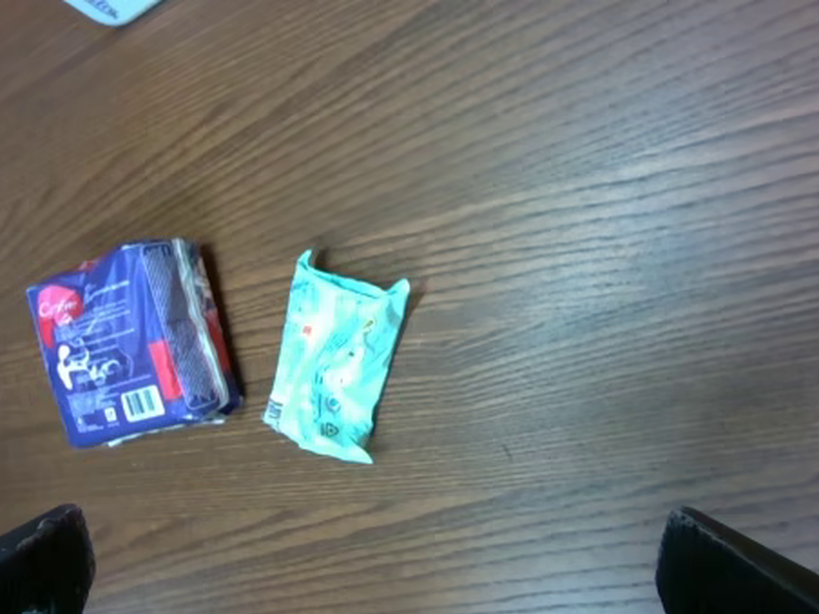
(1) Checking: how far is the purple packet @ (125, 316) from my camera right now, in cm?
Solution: About 37.5 cm.
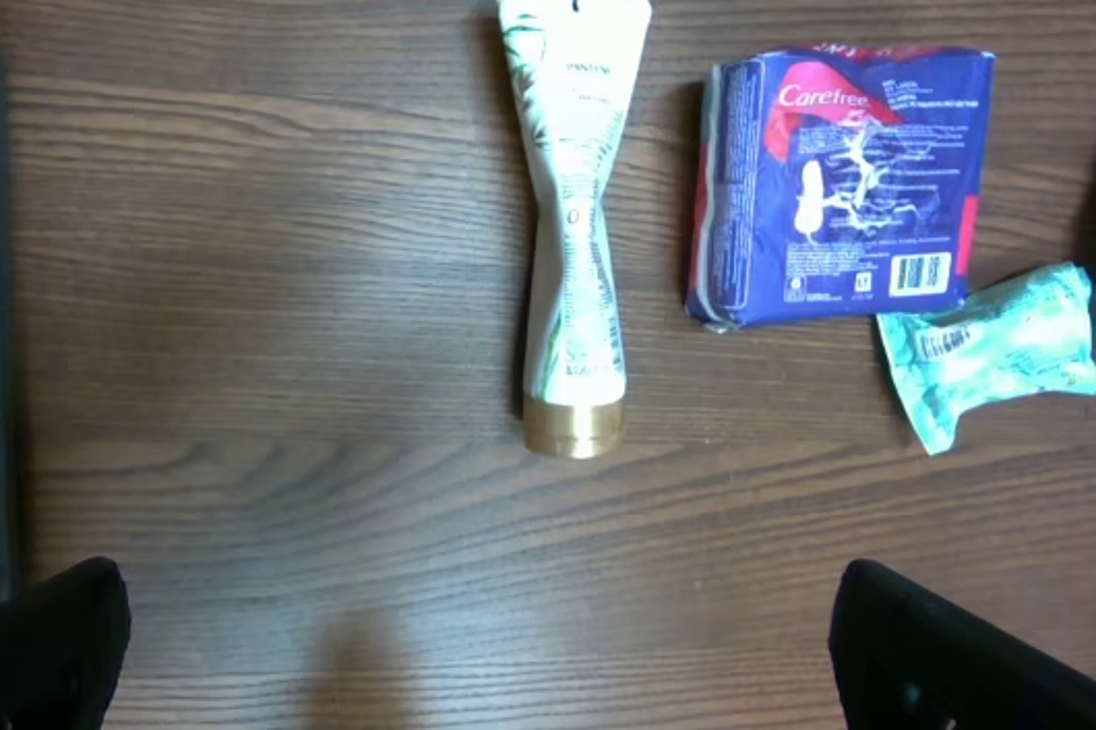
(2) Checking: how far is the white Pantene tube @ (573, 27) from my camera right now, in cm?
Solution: About 28.6 cm.
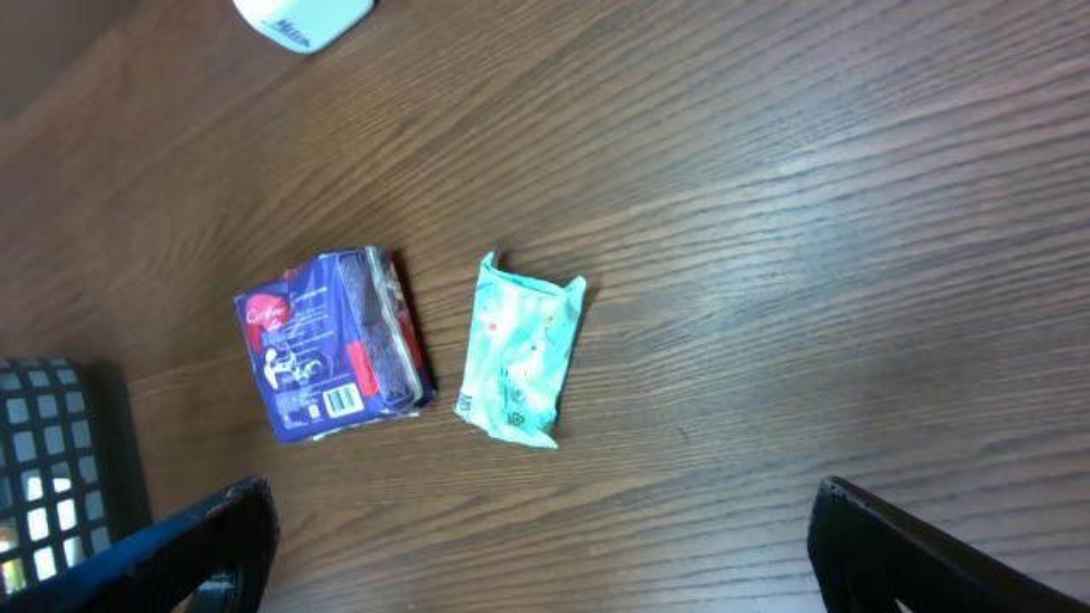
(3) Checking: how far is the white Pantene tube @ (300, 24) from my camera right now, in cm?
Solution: About 41.8 cm.
